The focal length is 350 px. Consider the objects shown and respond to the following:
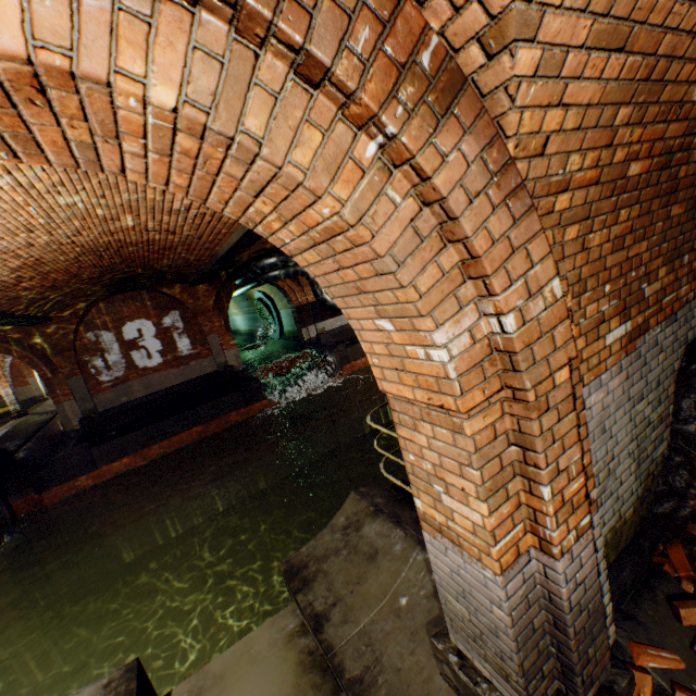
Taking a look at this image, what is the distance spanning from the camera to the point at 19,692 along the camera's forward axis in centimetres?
933

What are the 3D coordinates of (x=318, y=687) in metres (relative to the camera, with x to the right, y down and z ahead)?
(-0.27, 3.06, 3.13)

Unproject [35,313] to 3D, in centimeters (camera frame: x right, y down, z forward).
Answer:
(-880, -96, 980)

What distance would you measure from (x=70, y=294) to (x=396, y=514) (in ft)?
34.1

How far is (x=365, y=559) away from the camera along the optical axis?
13.3 ft

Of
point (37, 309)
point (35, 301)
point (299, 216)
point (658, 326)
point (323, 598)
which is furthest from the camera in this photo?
point (37, 309)

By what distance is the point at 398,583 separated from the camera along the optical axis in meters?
3.61

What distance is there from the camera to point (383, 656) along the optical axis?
10.2 feet

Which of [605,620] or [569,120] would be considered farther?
[605,620]

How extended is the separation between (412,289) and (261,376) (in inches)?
561

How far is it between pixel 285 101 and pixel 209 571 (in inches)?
559

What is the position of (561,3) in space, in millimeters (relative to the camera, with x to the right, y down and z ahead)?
(707, -1139, 1151)

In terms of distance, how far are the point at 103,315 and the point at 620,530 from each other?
620 inches

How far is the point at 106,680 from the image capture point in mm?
3592

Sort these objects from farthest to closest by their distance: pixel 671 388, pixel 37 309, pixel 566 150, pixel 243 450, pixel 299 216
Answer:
pixel 243 450 → pixel 37 309 → pixel 671 388 → pixel 566 150 → pixel 299 216

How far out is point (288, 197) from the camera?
1346 millimetres

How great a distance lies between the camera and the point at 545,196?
1729 millimetres

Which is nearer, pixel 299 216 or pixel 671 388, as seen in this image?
pixel 299 216

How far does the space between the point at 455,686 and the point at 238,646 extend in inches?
104

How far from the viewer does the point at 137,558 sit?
12148mm

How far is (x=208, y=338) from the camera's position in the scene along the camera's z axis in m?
14.9

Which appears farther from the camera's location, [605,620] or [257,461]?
[257,461]

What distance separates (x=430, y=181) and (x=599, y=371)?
207 cm
